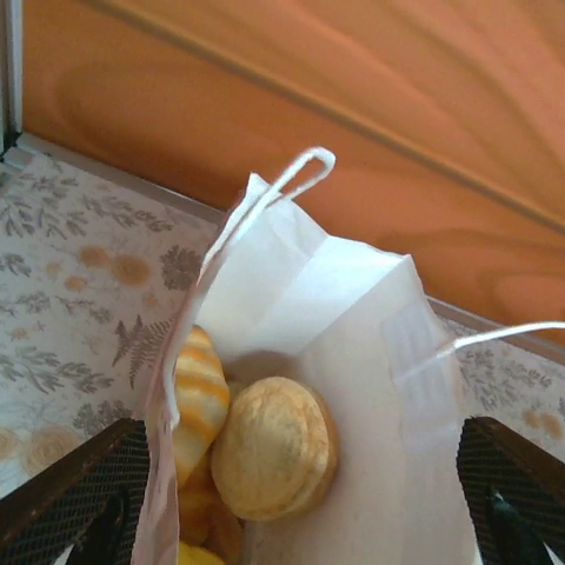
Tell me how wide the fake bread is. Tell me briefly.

About 3.2 in.

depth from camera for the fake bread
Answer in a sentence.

The depth is 11.6 in.

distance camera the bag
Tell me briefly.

Roughly 11.9 in.

